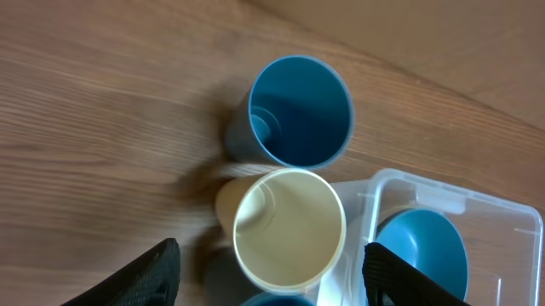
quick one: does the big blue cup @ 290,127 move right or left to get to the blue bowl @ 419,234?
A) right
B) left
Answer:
A)
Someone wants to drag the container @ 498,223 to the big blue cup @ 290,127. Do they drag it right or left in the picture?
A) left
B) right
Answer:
A)
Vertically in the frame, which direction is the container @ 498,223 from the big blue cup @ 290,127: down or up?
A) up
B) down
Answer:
B)
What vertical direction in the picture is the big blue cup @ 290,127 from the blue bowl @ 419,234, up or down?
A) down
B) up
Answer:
B)
